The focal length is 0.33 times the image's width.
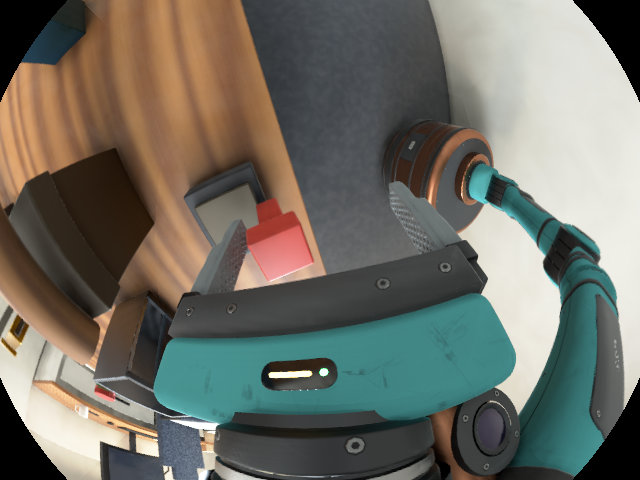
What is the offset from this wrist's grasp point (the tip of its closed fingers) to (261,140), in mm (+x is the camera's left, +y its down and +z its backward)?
(52, -74, -27)

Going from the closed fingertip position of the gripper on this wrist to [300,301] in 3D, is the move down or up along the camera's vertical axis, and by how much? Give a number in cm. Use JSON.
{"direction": "down", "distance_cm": 3.9}

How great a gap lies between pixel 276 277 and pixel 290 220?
0.129ft

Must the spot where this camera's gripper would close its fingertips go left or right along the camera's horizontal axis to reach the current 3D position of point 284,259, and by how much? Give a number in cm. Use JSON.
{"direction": "left", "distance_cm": 1.8}

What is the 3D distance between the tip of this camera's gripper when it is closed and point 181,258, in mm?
175

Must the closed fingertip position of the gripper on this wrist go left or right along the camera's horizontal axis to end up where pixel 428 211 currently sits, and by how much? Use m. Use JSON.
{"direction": "right", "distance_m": 0.061}

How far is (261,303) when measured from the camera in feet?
0.211

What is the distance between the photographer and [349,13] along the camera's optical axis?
597 millimetres

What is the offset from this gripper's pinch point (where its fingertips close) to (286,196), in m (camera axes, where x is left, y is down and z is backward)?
(0.032, -0.025, -0.066)

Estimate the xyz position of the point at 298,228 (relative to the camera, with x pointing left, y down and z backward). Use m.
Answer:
(0.012, -0.007, -0.120)

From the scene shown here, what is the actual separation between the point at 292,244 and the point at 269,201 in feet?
0.228

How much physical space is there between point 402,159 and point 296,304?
102.5 centimetres

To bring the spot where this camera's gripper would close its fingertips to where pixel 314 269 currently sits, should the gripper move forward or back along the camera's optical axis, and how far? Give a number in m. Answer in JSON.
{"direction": "forward", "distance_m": 0.133}

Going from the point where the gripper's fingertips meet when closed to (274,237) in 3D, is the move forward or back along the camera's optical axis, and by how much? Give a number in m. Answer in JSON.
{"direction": "back", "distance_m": 0.033}

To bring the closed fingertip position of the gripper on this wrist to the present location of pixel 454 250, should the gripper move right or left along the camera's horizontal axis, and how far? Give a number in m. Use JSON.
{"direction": "right", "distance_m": 0.049}

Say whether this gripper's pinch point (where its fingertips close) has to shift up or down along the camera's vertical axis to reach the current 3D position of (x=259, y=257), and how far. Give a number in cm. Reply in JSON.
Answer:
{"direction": "down", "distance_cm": 3.1}

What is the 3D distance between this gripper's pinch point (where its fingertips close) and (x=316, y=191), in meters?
0.971

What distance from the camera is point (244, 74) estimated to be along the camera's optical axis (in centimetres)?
13.8

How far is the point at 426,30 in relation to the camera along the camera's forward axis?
69.9cm

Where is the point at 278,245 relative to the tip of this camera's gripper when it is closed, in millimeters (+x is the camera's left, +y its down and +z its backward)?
(21, 24, 30)
